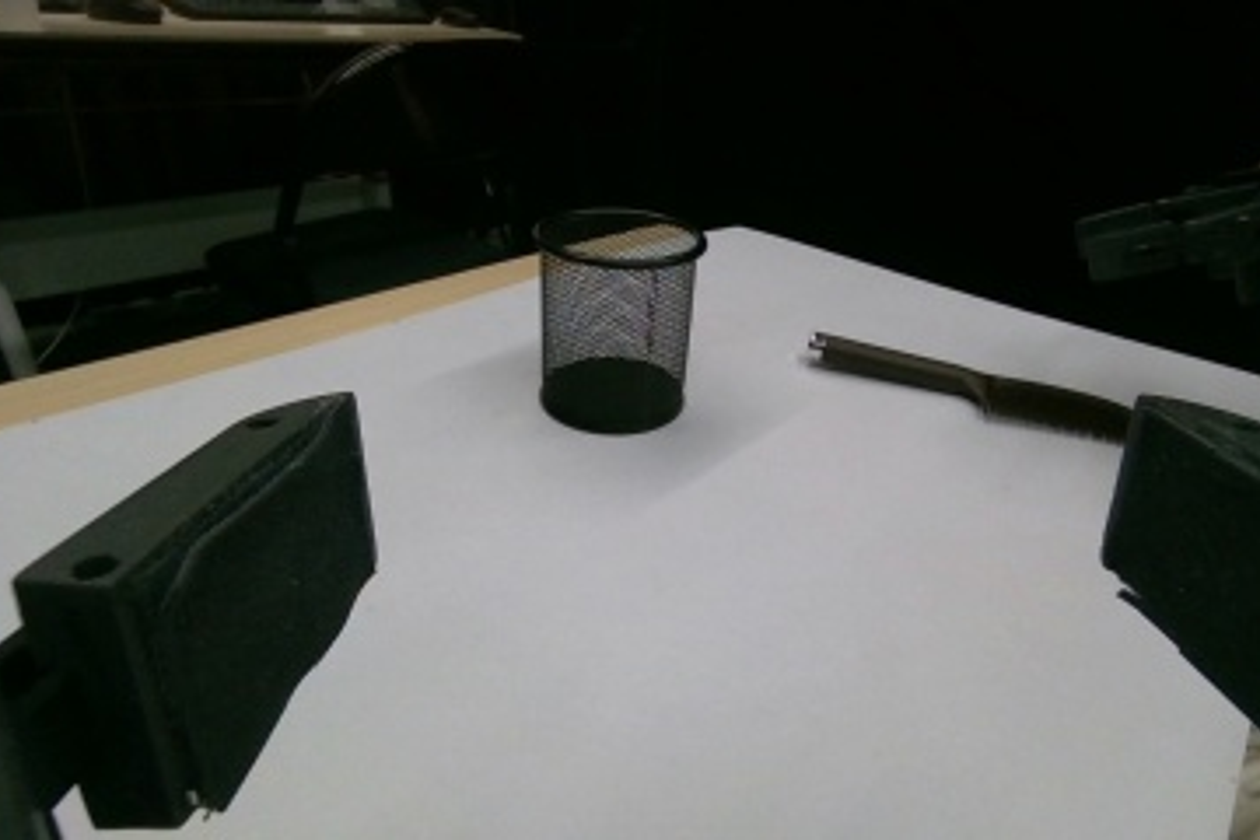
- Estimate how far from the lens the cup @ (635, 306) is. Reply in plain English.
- In camera coordinates, the cup @ (635, 306) has a depth of 37.5 centimeters.
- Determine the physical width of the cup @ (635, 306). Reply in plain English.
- The width across the cup @ (635, 306) works out to 7.4 centimeters.
